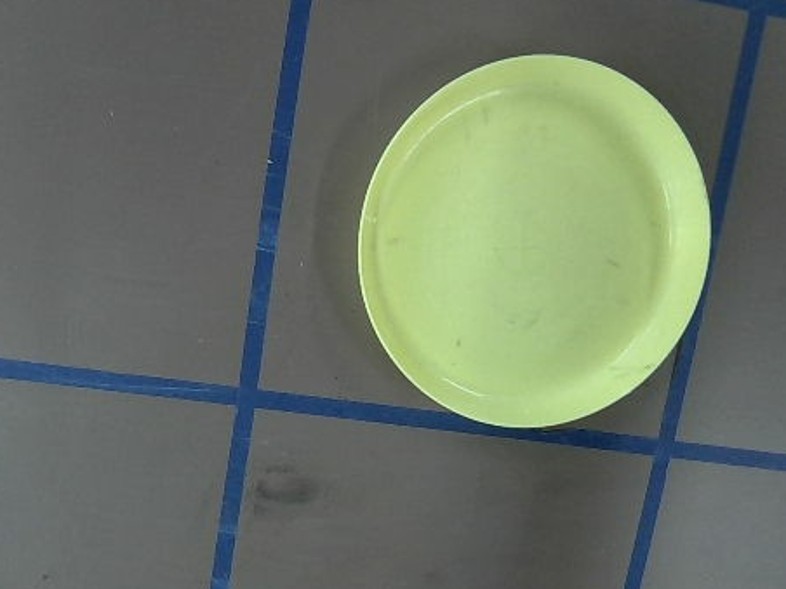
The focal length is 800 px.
1. In the real world, how wide is the yellow plate?
0.183 meters
2. Give me the range from the camera to the yellow plate.
0.417 meters
